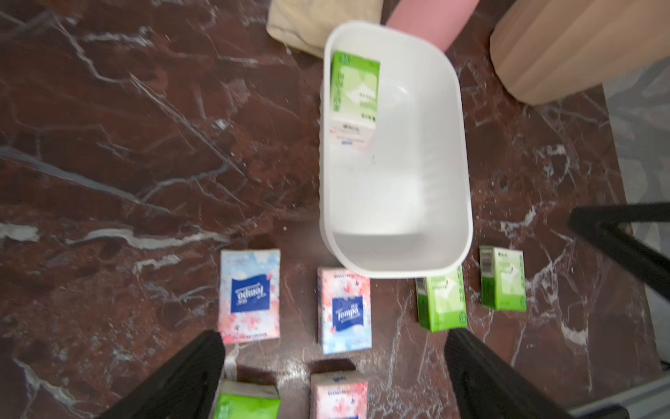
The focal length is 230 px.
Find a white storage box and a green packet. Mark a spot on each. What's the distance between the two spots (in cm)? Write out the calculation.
White storage box: at (396, 208), depth ≈ 29.6 cm
Green packet: at (440, 293), depth ≈ 26.7 cm
Offset across the image ≈ 10.0 cm
Depth offset = 29.6 − 26.7 = 2.9 cm
Straight-line distance = √(offset across the image² + depth offset²) = √(10.0² + 2.9²) = 10.4 cm
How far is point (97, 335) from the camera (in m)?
0.194
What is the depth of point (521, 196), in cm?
37.5
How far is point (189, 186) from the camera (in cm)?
23.1
